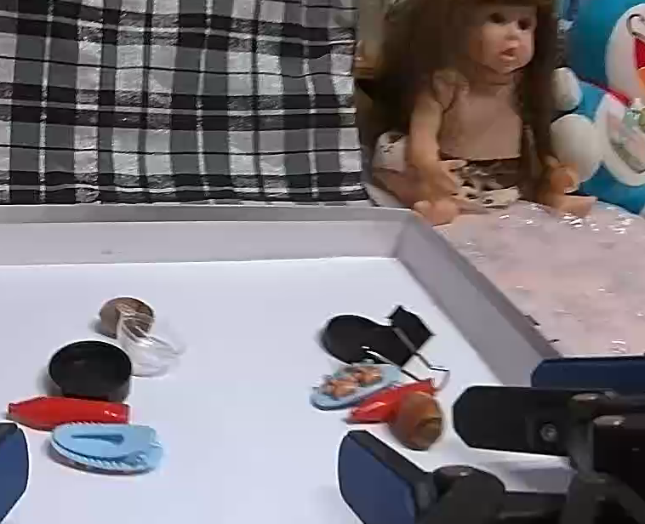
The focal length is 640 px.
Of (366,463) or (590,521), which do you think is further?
(366,463)

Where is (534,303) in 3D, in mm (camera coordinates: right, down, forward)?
(140, 26, 399)

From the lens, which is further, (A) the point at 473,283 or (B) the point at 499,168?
(B) the point at 499,168

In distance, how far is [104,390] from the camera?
0.745 feet

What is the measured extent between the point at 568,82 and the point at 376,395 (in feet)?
1.357

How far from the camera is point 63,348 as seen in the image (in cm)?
24.1

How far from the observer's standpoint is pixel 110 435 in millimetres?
208

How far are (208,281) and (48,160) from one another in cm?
15.8

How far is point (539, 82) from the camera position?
52.6 centimetres

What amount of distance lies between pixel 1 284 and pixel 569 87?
1.641 ft

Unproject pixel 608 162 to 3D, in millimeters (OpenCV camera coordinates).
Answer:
(283, -96, 571)

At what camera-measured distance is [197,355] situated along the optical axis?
27.6 cm

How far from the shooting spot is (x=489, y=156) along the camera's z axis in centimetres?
53.3

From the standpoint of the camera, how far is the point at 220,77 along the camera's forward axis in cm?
45.1

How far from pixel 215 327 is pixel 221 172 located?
0.599ft

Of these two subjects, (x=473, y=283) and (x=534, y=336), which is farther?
(x=473, y=283)

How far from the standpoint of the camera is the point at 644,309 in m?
0.424

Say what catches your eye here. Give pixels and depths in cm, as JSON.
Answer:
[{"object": "blue clip", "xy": [105, 448], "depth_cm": 20.4}, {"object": "checked bag", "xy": [94, 23], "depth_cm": 39.7}, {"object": "doll", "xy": [479, 82], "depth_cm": 50.5}, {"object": "white tray", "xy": [468, 270], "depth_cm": 34.3}]
